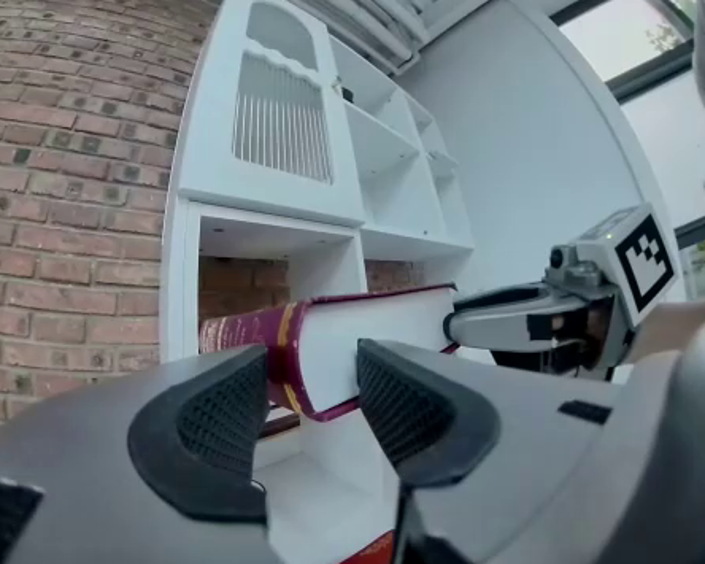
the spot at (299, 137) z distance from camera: 34 cm
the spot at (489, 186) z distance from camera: 98 cm
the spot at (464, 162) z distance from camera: 108 cm
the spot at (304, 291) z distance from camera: 52 cm
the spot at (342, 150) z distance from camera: 40 cm
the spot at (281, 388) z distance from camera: 11 cm
